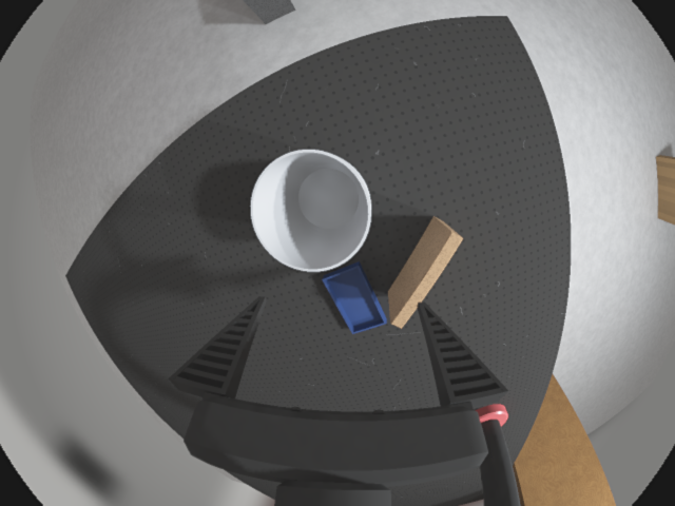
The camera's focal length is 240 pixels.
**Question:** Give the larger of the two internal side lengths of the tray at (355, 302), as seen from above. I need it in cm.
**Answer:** 7.1

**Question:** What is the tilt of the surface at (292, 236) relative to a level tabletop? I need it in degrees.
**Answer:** 83

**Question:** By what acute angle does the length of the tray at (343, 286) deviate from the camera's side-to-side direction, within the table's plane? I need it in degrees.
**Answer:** 64

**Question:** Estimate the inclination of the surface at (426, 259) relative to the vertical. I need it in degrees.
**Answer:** 0

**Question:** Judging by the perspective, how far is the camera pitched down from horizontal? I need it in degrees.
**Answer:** 68

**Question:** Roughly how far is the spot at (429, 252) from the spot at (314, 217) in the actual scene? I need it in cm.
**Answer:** 11.1

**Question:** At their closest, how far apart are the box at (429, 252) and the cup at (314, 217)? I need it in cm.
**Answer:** 5.6

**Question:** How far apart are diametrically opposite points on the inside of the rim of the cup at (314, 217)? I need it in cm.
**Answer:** 7.8

